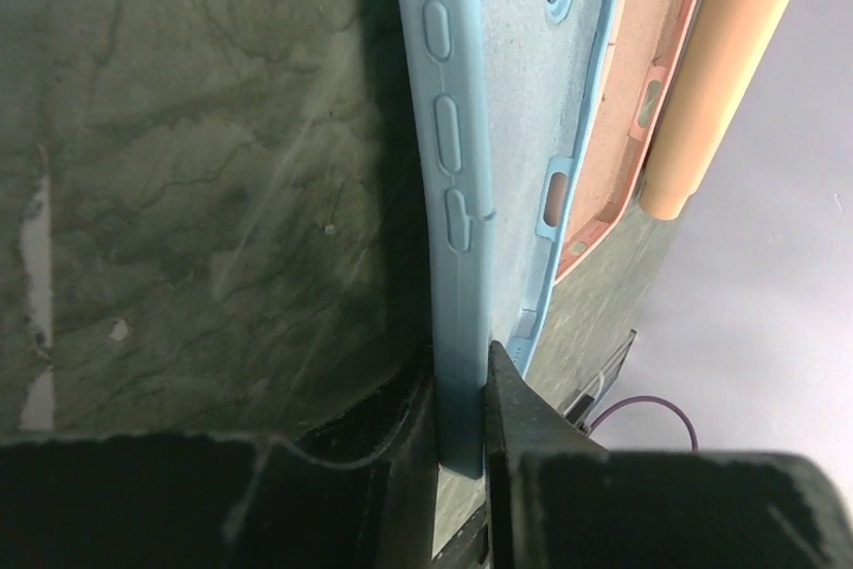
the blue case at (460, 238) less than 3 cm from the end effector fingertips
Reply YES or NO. NO
